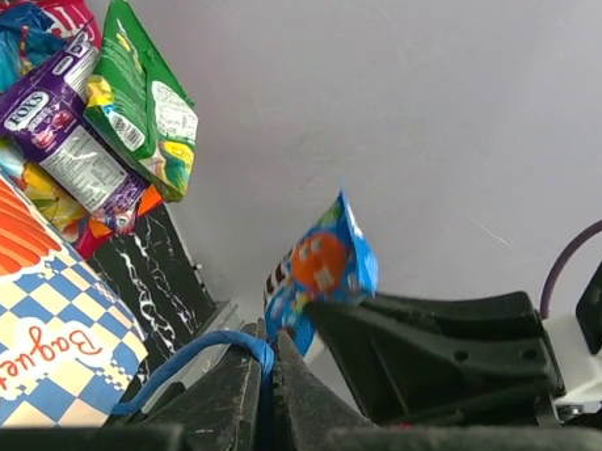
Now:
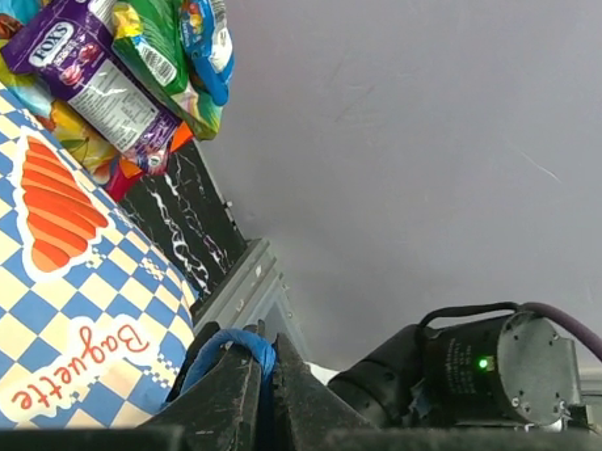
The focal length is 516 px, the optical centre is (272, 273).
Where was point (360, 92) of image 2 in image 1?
[322, 162]
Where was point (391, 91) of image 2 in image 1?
[351, 161]
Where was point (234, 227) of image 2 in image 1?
[203, 289]
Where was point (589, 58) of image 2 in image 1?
[528, 134]
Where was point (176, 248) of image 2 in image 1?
[143, 307]
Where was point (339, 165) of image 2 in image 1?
[304, 230]
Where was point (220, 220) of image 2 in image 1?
[189, 282]
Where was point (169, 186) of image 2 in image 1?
[139, 247]
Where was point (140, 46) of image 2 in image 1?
[111, 114]
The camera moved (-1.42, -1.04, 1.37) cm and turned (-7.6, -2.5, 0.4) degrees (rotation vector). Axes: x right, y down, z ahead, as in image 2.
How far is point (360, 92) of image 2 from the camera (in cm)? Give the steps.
Match in image 1: (322, 162)
Lens distortion: small
Without the rotation = (322, 162) rotated by (7.6, 2.5, -0.4) degrees = (346, 87)
Shift in x = 346 − 360 = -14 px
Pixels from centre = 346 − 272 = 74 px
Depth = (focal length × move right − pixels from centre × move ahead) / shift = (516 × (-1.42) − 74 × 1.37) / (-14) = (-732.72 − 101.38) / (-14) = -834.1 / (-14) = 59.6 cm
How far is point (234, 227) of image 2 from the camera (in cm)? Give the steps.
Match in image 1: (203, 289)
Lens distortion: small
Without the rotation = (203, 289) rotated by (7.6, 2.5, -0.4) degrees = (225, 221)
Shift in x = 225 − 234 = -9 px, too small to triangulate
Depth ≈ 74.8 cm
